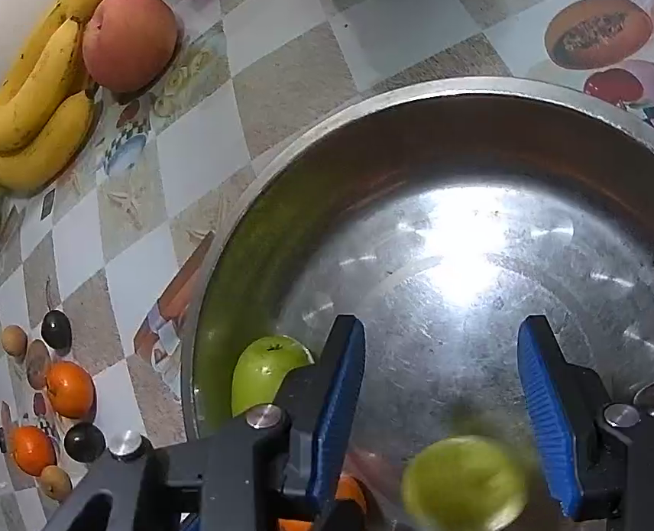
the surface at (281, 13) vs the surface at (291, 293) closest = surface at (291, 293)
distance from camera to the surface at (536, 252) (inches) = 7
lens-to-surface at (399, 105) distance (inches) = 7
the surface at (68, 445)-the surface at (465, 82) closer to camera = surface at (465, 82)
the surface at (605, 161) camera range (inches) = 6
line length the surface at (465, 82) to the surface at (68, 445) (inches) = 12
